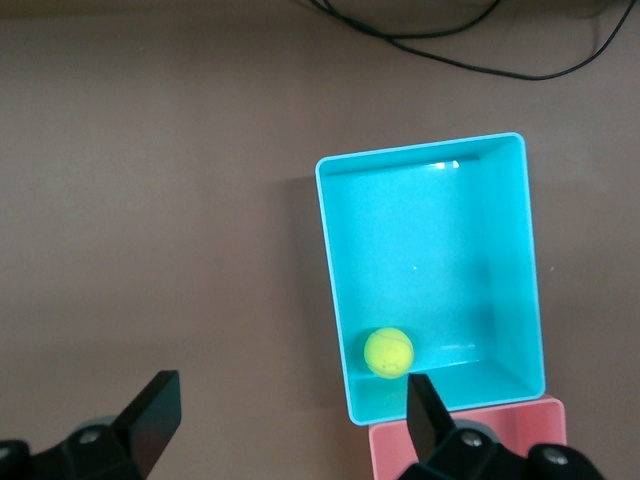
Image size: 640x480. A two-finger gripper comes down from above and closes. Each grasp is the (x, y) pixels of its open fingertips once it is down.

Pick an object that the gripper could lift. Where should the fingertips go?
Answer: [[367, 325], [406, 373]]

